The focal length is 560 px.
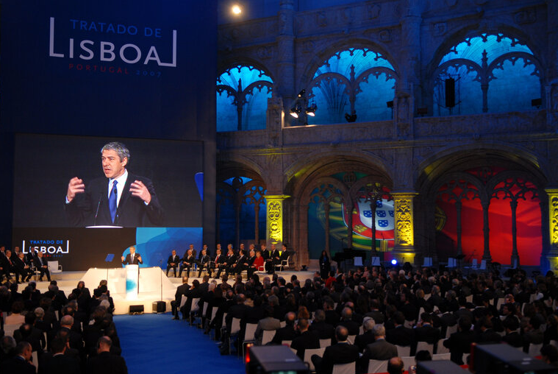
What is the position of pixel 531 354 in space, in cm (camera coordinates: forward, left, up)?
(650, -293, -194)

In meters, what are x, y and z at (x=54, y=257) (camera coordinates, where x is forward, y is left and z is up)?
(18.48, 7.43, -2.32)

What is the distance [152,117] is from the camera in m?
19.7

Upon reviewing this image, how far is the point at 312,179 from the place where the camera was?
2241 centimetres

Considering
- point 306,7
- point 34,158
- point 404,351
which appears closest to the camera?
point 404,351

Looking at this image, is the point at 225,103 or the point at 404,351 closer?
the point at 404,351

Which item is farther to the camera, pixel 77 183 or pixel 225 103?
pixel 225 103

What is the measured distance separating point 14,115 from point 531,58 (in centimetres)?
1726

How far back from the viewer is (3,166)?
18.2 metres

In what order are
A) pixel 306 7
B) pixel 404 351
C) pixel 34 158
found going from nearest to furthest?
1. pixel 404 351
2. pixel 34 158
3. pixel 306 7

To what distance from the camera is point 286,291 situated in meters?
10.6

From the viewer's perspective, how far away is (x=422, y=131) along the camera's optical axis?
749 inches

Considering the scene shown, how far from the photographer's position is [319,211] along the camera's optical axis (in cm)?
2280

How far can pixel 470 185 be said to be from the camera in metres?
20.4

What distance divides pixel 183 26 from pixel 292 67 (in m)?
4.36

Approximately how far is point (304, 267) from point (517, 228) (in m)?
7.67

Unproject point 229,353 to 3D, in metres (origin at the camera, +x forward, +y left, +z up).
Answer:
(9.32, 0.83, -2.76)

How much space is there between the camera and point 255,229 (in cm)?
2342

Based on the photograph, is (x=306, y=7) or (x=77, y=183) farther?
(x=306, y=7)

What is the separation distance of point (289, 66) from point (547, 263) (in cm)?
1137

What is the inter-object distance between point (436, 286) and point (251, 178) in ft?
46.8

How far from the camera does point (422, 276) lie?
13.1 metres

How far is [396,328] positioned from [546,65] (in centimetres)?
1436
